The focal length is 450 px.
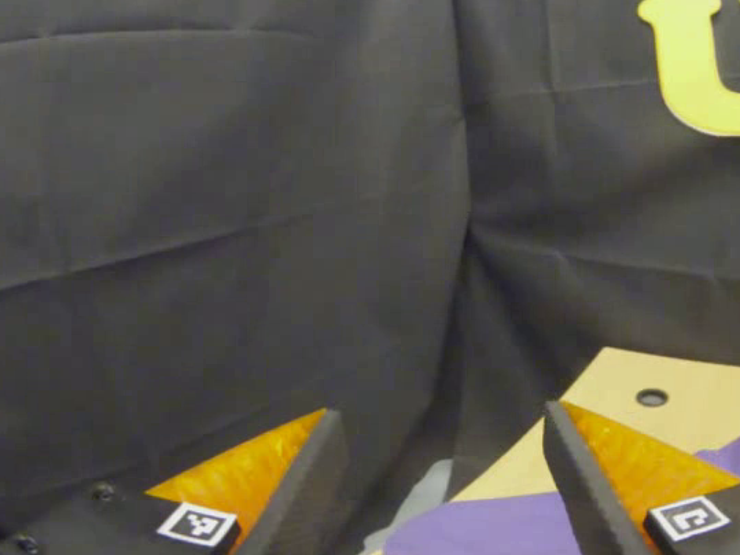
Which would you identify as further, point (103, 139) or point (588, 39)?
point (588, 39)

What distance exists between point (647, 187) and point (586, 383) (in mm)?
480

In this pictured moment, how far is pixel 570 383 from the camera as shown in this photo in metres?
1.03

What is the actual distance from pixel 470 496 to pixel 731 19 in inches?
42.64

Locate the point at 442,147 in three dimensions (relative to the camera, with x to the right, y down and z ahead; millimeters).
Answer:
(192, -397, 1125)

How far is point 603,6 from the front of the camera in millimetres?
730

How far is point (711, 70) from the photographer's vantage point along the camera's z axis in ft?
1.88

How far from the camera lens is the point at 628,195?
80.7 cm

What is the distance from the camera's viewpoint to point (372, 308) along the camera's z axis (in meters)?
1.04

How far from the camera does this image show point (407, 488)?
125.9 centimetres

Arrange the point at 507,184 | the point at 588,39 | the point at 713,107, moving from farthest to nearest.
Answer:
the point at 507,184
the point at 588,39
the point at 713,107

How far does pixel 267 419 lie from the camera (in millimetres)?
899

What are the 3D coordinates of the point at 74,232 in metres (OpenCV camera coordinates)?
(-0.507, -0.059, 0.623)

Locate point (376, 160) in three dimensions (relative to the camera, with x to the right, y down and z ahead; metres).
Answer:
(0.012, -0.310, 0.995)

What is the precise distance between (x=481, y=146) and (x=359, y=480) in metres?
1.09

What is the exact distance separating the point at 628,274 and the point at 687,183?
0.862ft

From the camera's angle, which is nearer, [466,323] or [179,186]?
[179,186]

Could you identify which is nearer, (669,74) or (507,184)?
(669,74)

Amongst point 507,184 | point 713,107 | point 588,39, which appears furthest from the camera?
point 507,184

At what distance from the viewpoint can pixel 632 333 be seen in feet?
2.81

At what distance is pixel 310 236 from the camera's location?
919 millimetres

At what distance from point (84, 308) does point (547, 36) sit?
48.29 inches

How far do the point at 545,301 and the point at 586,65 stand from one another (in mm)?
673
